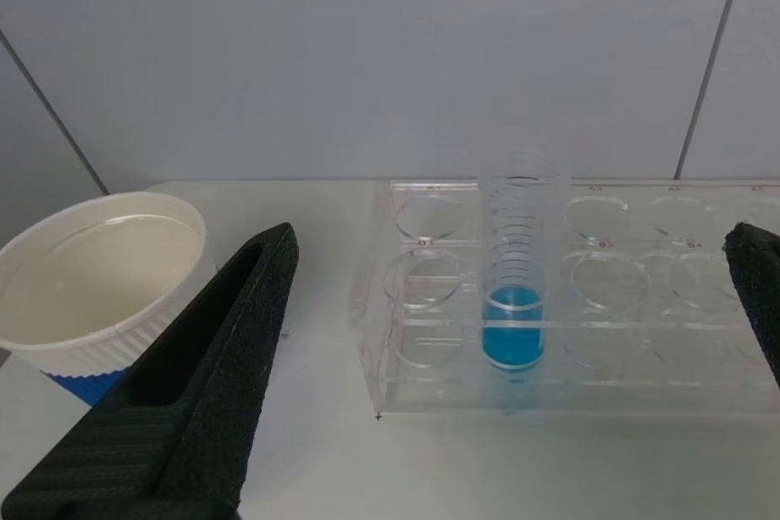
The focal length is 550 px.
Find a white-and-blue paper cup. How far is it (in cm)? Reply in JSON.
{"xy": [87, 293], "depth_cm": 23.1}
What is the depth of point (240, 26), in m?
0.30
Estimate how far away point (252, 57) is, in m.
0.31
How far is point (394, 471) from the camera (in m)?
0.24
